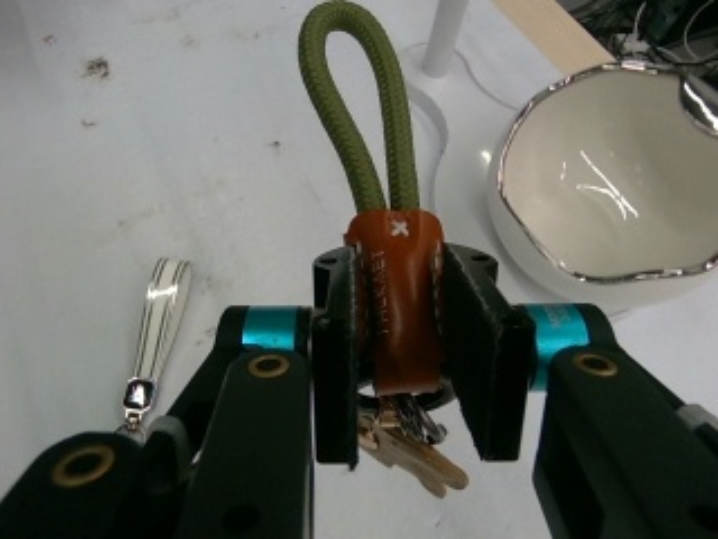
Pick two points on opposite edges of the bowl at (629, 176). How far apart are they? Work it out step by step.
Physical size ≈ 13.0 cm
Edges: (580, 72), (669, 296)
Size in pixels = sqrt((669 - 580)^2 + (296 - 72)^2) = 241 px
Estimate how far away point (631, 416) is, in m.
0.057
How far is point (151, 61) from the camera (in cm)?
38.0
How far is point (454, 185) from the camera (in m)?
0.333
